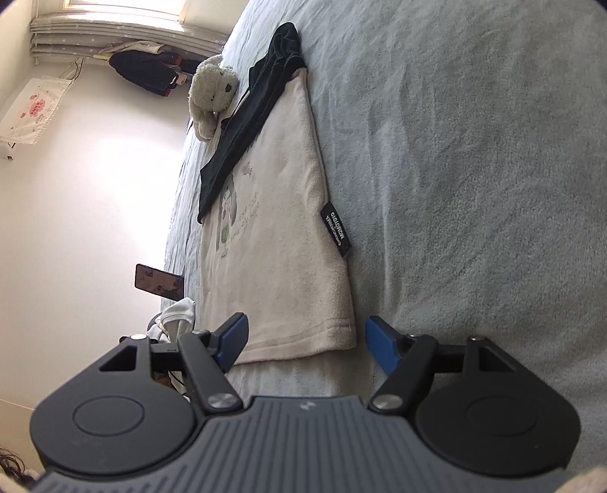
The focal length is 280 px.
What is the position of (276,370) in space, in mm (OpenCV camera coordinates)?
(-24, 100, 223)

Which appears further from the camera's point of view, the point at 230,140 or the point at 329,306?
the point at 230,140

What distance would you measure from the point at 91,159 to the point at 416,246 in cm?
245.3

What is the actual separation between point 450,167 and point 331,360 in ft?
0.421

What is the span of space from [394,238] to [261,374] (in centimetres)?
18.5

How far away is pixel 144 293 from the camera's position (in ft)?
5.590

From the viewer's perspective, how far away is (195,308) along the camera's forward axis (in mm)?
548

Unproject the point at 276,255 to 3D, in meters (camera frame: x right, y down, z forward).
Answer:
(-0.025, 0.003, 0.245)

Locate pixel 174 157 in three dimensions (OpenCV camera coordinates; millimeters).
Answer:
(-1101, -793, 2110)

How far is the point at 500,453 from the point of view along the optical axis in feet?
0.109

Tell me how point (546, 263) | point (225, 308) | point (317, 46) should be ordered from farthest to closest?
1. point (225, 308)
2. point (317, 46)
3. point (546, 263)

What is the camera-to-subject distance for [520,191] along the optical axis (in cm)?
8.2

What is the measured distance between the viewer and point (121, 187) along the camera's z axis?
1.787 meters

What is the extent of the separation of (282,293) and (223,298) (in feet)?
0.534

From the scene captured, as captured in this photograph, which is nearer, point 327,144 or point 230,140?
point 327,144

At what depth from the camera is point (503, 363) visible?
6.3cm

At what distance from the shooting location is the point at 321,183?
0.192m

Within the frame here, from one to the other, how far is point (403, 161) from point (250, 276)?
7.95 inches

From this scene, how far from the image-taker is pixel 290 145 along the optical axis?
24.6 centimetres

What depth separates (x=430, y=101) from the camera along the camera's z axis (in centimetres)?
12.2

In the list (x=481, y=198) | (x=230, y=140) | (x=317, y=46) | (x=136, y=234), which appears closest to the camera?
(x=481, y=198)

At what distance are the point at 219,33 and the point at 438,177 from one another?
109.88 inches

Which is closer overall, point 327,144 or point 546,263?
point 546,263
